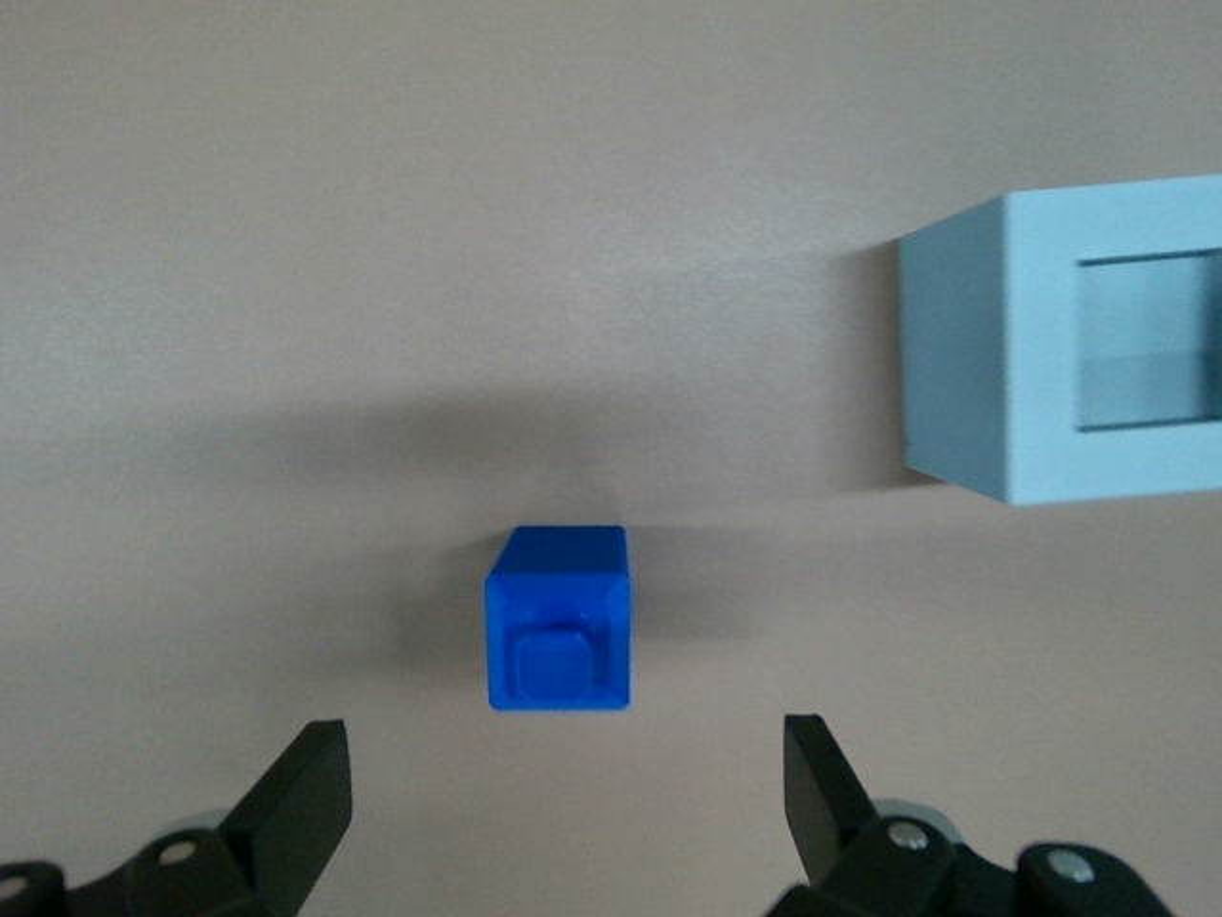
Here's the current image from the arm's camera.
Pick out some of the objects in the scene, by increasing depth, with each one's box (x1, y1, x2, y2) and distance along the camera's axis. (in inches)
light blue box: [899, 176, 1222, 504], 8.3 in
blue cube: [485, 525, 630, 711], 9.0 in

